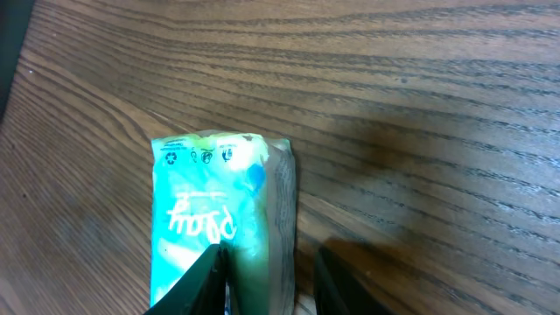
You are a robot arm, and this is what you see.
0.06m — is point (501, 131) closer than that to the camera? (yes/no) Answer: no
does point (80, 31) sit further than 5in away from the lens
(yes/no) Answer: yes
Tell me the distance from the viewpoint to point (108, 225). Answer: 163mm
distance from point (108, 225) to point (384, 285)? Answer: 150mm
